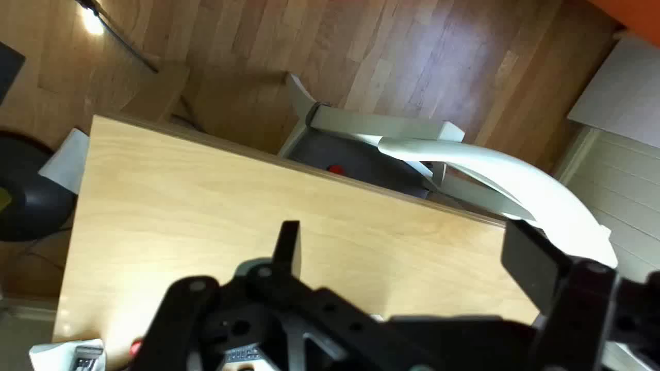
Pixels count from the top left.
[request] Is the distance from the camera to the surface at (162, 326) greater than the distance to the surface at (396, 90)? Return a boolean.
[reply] False
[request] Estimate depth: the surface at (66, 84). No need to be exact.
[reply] Approx. 106 centimetres
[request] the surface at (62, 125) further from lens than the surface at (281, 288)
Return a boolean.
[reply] True
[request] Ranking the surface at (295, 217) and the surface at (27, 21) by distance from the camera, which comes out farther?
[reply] The surface at (27, 21)
